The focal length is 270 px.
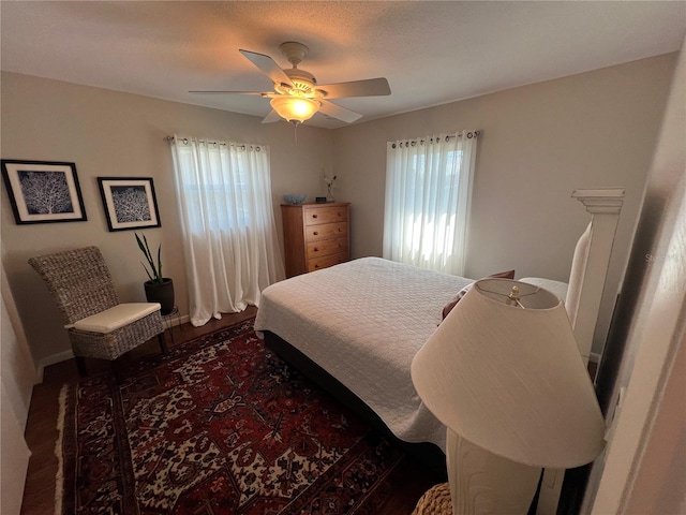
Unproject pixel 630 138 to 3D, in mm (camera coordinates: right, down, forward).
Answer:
(2205, -907, 2068)

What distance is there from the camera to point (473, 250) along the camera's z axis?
3.05 meters

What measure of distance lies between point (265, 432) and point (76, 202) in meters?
2.59

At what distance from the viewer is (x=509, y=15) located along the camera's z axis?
1463 millimetres

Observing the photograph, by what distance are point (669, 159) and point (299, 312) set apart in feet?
6.24

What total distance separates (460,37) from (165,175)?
2934 millimetres

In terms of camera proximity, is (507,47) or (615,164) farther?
(615,164)

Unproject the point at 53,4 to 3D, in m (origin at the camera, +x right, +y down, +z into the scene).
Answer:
(-1.43, -1.25, 1.34)

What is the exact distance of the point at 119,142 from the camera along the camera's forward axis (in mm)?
2584

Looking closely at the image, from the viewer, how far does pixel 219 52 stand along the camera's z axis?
1.83 m

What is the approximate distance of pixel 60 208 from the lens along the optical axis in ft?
7.73

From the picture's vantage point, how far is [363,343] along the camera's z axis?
5.19ft

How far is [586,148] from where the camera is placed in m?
2.24

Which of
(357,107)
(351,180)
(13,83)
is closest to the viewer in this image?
(13,83)

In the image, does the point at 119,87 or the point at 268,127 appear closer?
the point at 119,87

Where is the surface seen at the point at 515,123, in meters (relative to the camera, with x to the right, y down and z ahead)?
(1.64, -1.27, 2.57)

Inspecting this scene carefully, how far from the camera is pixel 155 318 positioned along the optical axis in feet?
7.96

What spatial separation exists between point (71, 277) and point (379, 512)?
111 inches

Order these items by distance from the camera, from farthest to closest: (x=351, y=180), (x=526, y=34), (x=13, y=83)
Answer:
(x=351, y=180) → (x=13, y=83) → (x=526, y=34)

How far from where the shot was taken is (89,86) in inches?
93.6

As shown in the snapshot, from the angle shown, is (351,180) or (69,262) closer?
(69,262)

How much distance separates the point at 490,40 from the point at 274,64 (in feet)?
4.51

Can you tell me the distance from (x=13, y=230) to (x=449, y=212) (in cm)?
402
